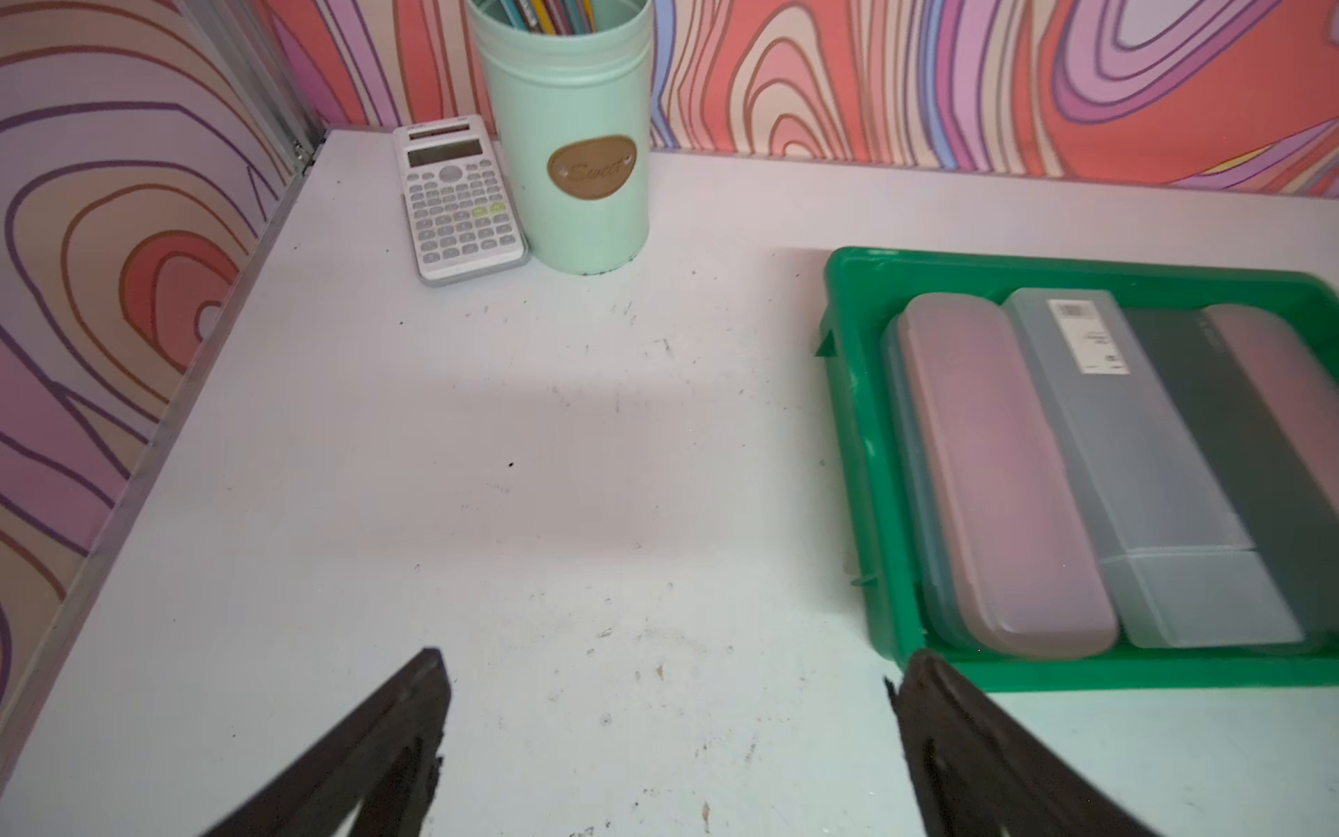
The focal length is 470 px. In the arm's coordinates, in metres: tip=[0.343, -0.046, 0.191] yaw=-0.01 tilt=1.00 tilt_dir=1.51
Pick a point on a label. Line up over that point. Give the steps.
Label: at (1090, 338)
Going straight down, the gripper lands at: (645, 693)
Offset right in the image ≈ 0.287 m
Offset up in the image ≈ 0.192 m
Image right, in the arm's axes = (cos(yaw), sin(yaw)) = (cos(-0.01), sin(-0.01)) = (1.000, -0.010)
Image up, in the arm's axes = (-sin(yaw), cos(yaw)) = (0.010, 1.000)
Move = offset right × image right + offset up × image up = 0.287 × (1.000, -0.010) + 0.192 × (0.010, 1.000) = (0.289, 0.189) m
New position = tip + move = (0.343, -0.046) + (0.289, 0.189) = (0.632, 0.143) m
Distance to move = √(0.289² + 0.189²) = 0.345 m
Already lined up (within 0.02 m)? 0.345 ≥ 0.02, so no
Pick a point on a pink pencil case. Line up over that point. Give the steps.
Pink pencil case: at (1000, 463)
Going straight down, the gripper lands at: (645, 693)
Offset right in the image ≈ 0.208 m
Offset up in the image ≈ 0.112 m
Image right, in the arm's axes = (cos(yaw), sin(yaw)) = (cos(-0.01), sin(-0.01)) = (1.000, -0.010)
Image up, in the arm's axes = (-sin(yaw), cos(yaw)) = (0.010, 1.000)
Move = offset right × image right + offset up × image up = 0.208 × (1.000, -0.010) + 0.112 × (0.010, 1.000) = (0.209, 0.110) m
New position = tip + move = (0.343, -0.046) + (0.209, 0.110) = (0.552, 0.064) m
Distance to move = √(0.209² + 0.110²) = 0.236 m
Already lined up (within 0.02 m)? 0.236 ≥ 0.02, so no
